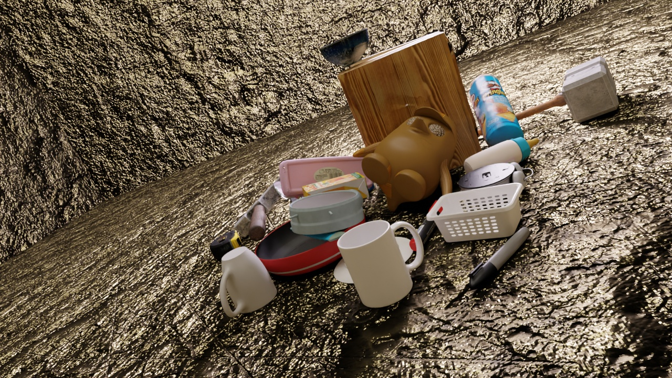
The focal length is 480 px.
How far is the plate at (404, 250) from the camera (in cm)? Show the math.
Opposite edges: (334, 276), (410, 245)
Real span ~ 13.0 cm
Apparent span = sqrt((410 - 334)**2 + (276 - 245)**2) = 82 px
Depth = focal length * real span / apparent span = 480 * 13.0 / 82 = 76.1 cm
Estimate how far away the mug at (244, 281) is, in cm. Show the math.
Opposite edges: (245, 246), (245, 313)
Real span ~ 10.6 cm
Apparent span = 313 - 246 = 67 px
Depth = focal length * real span / apparent span = 480 * 10.6 / 67 = 75.9 cm
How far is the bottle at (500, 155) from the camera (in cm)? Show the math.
Opposite edges: (464, 160), (538, 142)
Real span ~ 13.9 cm
Apparent span = sqrt((538 - 464)**2 + (160 - 142)**2) = 76 px
Depth = focal length * real span / apparent span = 480 * 13.9 / 76 = 87.8 cm
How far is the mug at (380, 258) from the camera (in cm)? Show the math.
Opposite edges: (367, 222), (400, 300)
Real span ~ 11.4 cm
Apparent span = sqrt((400 - 367)**2 + (300 - 222)**2) = 85 px
Depth = focal length * real span / apparent span = 480 * 11.4 / 85 = 64.4 cm
